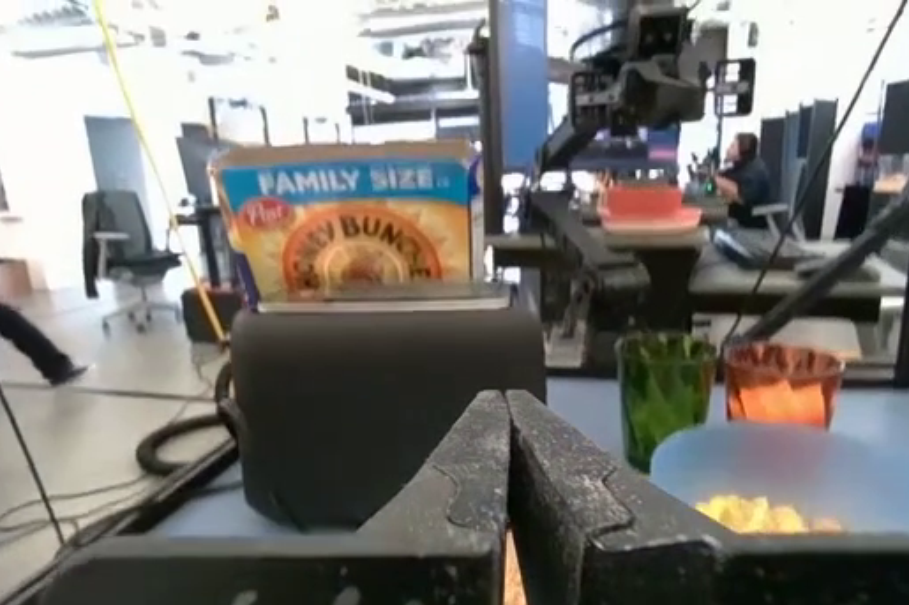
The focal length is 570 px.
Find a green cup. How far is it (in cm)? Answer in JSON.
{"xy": [653, 415], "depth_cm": 48.8}
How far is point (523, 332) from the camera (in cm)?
40.4
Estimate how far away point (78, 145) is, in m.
4.560
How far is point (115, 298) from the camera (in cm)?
433.6
